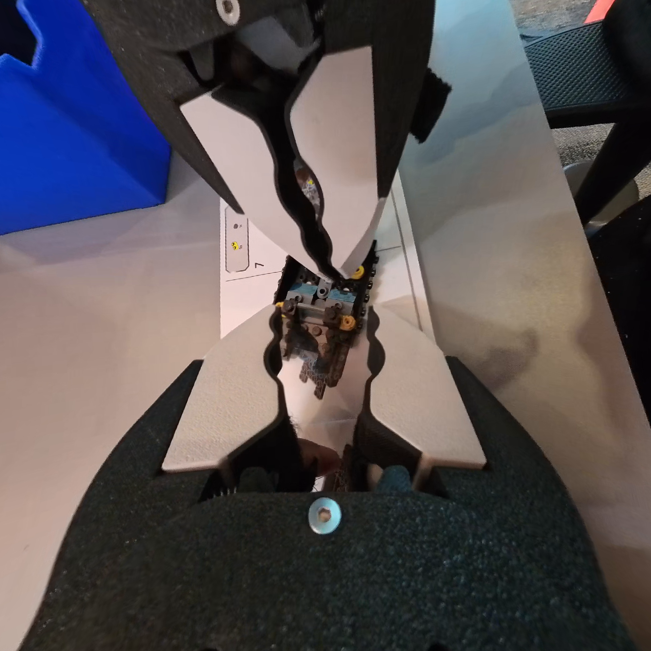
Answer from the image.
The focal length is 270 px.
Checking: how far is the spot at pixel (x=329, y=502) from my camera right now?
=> About 5.2 cm
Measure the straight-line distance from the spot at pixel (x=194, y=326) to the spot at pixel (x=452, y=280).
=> About 16.5 cm
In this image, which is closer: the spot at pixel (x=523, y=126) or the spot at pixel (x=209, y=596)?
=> The spot at pixel (x=209, y=596)
